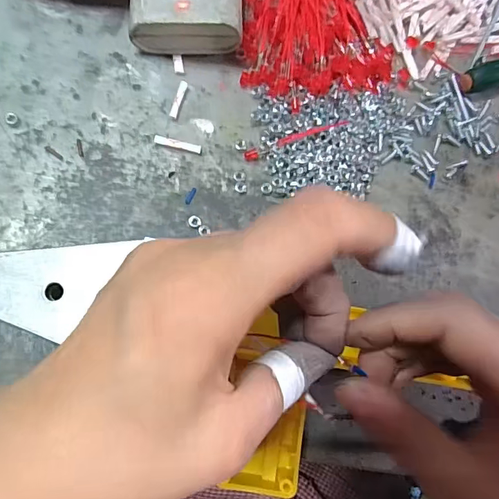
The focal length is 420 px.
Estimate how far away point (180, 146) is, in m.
0.25
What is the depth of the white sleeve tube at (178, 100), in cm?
25.1
